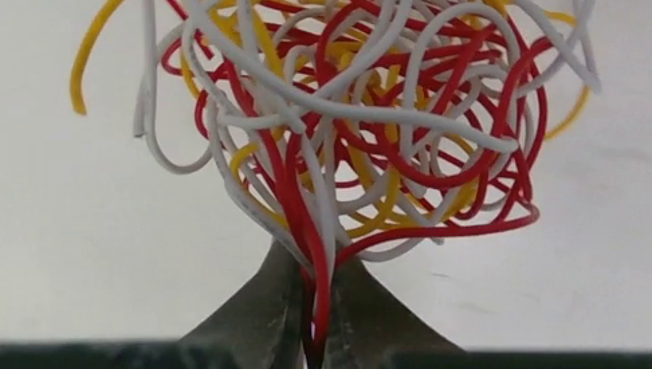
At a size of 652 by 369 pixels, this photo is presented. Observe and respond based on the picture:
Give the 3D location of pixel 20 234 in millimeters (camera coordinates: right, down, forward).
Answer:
(-155, 25, 292)

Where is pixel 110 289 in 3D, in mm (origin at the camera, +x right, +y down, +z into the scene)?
(-113, 55, 305)

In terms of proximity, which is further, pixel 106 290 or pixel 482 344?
pixel 106 290

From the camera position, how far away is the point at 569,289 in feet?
0.760

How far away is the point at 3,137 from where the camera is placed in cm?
24.8

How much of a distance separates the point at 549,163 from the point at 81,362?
7.37 inches

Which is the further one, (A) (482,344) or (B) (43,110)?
(A) (482,344)

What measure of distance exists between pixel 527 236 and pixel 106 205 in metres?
0.181

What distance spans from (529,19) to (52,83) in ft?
0.574

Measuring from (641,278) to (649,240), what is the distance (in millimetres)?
20

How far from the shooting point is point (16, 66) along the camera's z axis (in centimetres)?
22.1

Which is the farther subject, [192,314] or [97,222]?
[192,314]

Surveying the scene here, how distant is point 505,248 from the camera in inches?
8.87

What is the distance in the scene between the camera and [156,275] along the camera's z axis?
28.8 cm

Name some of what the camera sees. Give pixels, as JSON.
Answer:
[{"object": "cables", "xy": [353, 67]}]

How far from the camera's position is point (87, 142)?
239 mm

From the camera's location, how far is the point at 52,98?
22.8cm

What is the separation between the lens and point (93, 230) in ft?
0.906
